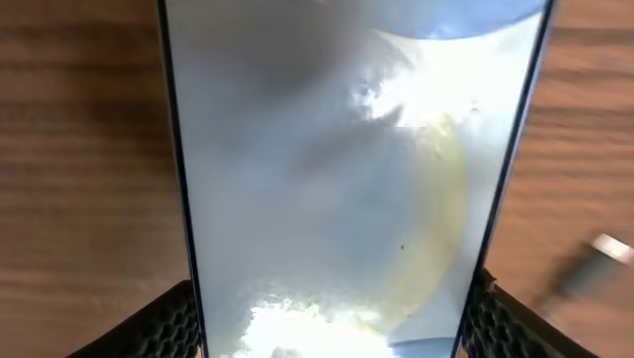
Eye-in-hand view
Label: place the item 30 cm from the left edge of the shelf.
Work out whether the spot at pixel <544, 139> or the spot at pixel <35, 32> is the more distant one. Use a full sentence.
Of the pair the spot at pixel <544, 139> and the spot at pixel <35, 32>, the one farther out is the spot at pixel <544, 139>.
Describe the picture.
A shiny, pale grey panel with dark edges and bright reflections sits between two black textured gripper fingers, in front of a blurry brown striped surface.
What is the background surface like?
Brown with darker stripes
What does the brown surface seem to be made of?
Wood, or something wood-like
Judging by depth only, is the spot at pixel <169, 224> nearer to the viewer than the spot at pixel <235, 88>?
No.
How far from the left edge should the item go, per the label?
The label says it should go 30 cm from the left edge.
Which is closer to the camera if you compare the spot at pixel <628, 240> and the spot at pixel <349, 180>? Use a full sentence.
Checking the spot at pixel <628, 240> against the spot at pixel <349, 180>, the one with less depth is the spot at pixel <349, 180>.
